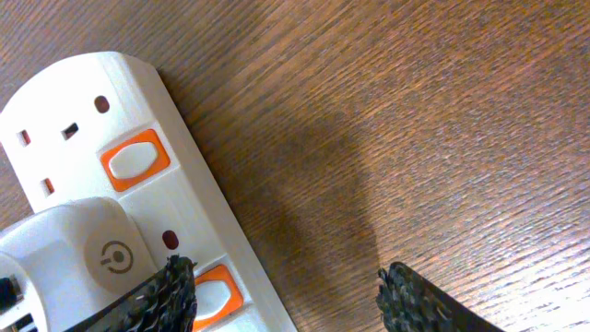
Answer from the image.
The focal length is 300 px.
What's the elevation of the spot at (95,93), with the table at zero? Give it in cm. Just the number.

2.8

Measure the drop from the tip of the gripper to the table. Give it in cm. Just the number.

2.3

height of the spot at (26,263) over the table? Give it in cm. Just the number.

6.1

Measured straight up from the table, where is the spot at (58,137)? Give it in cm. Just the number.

3.0

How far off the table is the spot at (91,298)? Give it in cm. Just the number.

5.5

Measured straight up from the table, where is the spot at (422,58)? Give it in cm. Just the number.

0.0

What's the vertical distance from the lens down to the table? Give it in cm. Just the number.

11.3

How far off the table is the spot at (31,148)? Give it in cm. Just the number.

3.0

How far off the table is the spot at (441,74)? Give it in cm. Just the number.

0.0

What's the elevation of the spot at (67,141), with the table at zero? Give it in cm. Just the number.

3.0

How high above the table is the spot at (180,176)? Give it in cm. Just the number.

2.5

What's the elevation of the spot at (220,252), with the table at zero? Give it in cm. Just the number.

2.3

